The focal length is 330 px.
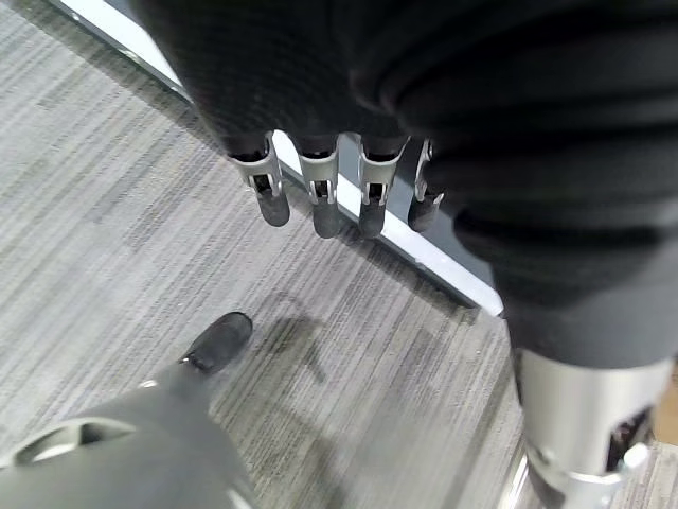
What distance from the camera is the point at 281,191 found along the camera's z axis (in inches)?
6.09

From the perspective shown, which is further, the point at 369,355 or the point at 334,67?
the point at 369,355

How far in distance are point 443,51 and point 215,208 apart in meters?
0.541

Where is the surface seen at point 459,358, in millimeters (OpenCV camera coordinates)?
(193, 146, 570)

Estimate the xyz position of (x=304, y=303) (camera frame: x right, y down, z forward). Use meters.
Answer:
(-0.068, 0.049, 0.540)

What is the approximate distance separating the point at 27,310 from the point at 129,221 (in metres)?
0.184

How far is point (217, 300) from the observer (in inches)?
20.27

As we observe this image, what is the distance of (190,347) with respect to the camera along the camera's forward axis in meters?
0.482

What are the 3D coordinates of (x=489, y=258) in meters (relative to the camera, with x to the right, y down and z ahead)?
(0.027, -0.003, 0.063)

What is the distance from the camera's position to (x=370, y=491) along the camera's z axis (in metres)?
0.516

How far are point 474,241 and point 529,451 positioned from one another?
0.057 m

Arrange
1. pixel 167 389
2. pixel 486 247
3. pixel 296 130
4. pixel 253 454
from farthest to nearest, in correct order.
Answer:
1. pixel 253 454
2. pixel 167 389
3. pixel 296 130
4. pixel 486 247

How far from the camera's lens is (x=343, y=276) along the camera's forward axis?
559 millimetres

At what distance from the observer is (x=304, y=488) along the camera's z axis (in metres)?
0.499

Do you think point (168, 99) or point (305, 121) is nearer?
point (305, 121)

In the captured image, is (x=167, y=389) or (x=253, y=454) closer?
(x=167, y=389)

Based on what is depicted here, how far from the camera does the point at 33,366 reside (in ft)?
1.507

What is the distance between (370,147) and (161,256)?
47.8cm

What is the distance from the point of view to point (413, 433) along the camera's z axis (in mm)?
538

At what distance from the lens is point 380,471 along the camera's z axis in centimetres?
52.2

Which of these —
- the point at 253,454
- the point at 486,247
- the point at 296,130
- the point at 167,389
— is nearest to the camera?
the point at 486,247

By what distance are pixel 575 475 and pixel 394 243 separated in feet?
1.332

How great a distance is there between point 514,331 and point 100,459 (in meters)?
0.091
